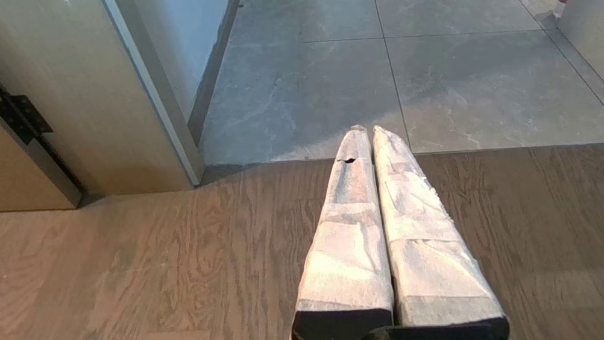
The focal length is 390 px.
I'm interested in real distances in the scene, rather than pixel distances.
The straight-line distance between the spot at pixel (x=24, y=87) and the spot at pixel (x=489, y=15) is 153.0 cm.
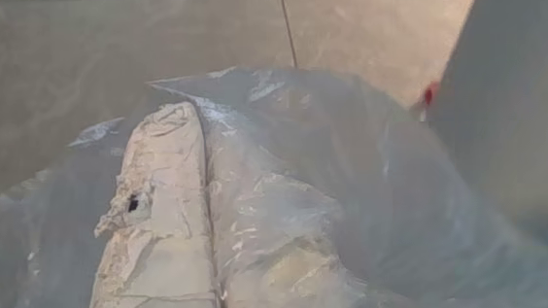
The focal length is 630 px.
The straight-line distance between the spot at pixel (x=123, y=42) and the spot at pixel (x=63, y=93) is 17.2 cm.
